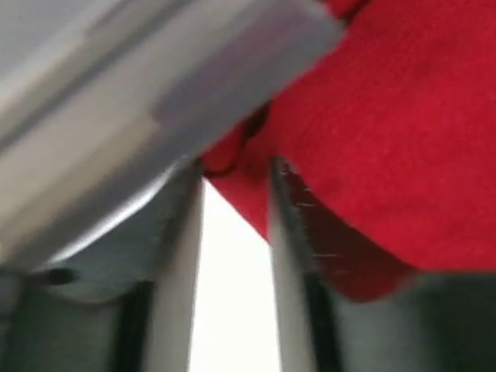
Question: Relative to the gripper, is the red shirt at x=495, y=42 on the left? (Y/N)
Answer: N

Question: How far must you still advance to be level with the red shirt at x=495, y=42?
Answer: Around 1.6 inches to go.

